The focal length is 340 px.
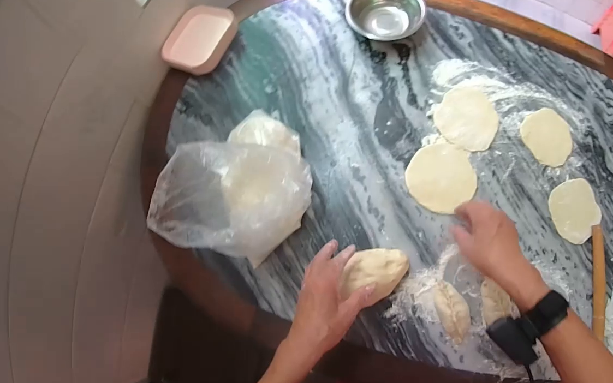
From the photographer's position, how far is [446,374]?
0.47 m

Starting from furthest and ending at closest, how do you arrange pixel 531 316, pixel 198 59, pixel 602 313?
pixel 198 59 → pixel 602 313 → pixel 531 316

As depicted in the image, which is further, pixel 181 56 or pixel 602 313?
pixel 181 56

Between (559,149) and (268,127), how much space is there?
0.54 metres

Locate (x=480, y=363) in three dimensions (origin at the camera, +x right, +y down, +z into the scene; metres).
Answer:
(0.272, 0.306, 0.464)

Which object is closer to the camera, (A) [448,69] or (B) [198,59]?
(A) [448,69]

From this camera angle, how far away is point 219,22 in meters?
0.65

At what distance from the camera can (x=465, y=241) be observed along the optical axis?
0.39m

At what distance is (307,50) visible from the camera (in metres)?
0.63

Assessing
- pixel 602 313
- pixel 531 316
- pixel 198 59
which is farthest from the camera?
pixel 198 59

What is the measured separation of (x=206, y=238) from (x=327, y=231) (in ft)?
0.73

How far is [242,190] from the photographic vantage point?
57.3cm

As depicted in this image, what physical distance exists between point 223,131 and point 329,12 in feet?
1.10

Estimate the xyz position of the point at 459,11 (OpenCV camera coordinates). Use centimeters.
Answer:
(31.3, -38.8, 59.1)

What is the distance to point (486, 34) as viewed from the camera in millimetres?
570

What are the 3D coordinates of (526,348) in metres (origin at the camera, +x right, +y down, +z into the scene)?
(0.234, 0.191, 0.292)

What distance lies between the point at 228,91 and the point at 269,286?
38.5cm

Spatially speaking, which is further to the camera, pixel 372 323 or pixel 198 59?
pixel 198 59

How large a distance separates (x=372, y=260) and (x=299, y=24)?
494 millimetres

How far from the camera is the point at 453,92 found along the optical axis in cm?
56.2

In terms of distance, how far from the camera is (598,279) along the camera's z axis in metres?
0.42

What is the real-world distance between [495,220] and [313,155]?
33.0cm

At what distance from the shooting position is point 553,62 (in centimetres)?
53.8
